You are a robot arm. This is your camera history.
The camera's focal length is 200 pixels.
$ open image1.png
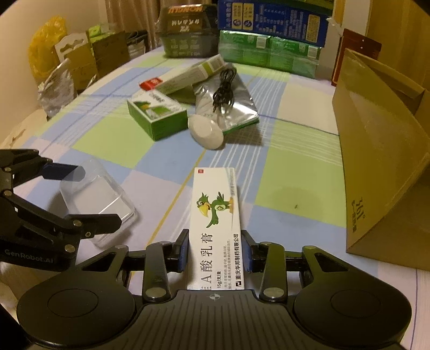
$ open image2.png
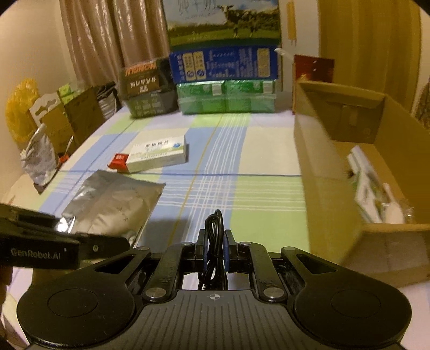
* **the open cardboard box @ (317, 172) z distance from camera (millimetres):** 206
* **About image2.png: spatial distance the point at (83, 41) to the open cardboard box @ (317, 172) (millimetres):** 2103
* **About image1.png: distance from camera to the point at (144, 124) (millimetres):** 267
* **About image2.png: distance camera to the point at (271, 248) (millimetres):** 234
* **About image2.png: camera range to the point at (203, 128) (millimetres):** 482
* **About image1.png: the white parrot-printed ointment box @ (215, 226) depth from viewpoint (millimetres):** 136
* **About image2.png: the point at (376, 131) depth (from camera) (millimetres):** 333
